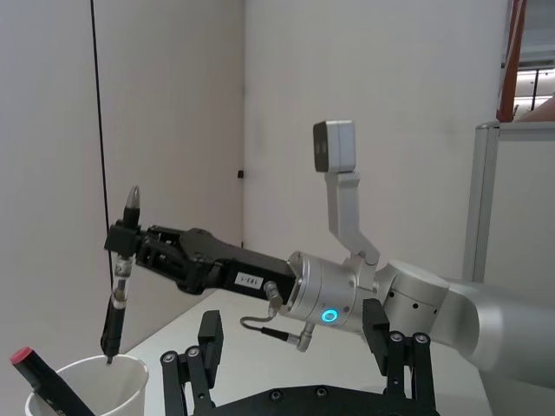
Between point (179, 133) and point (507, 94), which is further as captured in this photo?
point (507, 94)

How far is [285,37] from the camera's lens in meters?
0.783

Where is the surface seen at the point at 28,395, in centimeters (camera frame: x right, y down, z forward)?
(-29.6, 22.8, 40.1)

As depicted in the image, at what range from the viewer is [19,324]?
38.6cm

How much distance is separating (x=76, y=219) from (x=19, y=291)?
10.4 centimetres

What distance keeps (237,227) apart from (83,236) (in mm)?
440

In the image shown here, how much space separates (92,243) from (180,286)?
29.4 centimetres

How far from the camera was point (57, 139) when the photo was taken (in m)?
0.412

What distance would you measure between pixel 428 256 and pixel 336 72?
0.464 meters

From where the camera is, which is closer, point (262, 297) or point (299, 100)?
point (262, 297)

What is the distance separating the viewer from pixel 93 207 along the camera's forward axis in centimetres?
46.8

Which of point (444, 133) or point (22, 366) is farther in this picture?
point (444, 133)

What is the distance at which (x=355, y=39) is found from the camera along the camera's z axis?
2.429ft

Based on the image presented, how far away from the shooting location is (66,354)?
1.455 ft

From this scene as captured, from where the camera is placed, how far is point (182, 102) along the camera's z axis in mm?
622

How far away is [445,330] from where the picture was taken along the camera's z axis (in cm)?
31.9

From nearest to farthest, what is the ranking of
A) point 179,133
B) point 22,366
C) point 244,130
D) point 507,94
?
point 22,366 → point 179,133 → point 507,94 → point 244,130

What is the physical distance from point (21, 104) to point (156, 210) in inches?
10.13

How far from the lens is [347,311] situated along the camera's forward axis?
287 mm

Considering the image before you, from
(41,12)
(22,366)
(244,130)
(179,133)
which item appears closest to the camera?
(22,366)

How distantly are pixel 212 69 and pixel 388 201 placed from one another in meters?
0.476

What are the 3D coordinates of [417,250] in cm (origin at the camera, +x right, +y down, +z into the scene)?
(31.4, 10.9, 77.3)

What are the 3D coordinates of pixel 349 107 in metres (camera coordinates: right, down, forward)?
(0.159, -0.215, 0.766)
